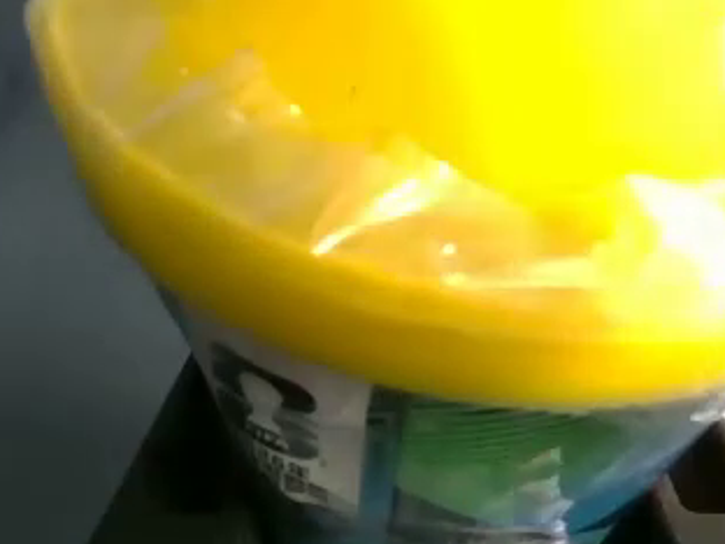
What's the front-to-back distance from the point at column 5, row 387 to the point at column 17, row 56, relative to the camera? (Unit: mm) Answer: 62 millimetres
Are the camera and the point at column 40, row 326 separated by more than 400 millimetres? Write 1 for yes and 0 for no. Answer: 0
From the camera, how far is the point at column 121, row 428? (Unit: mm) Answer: 251 millimetres
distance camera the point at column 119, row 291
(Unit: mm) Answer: 279 millimetres
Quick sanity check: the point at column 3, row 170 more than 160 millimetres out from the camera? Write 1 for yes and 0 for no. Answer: 1
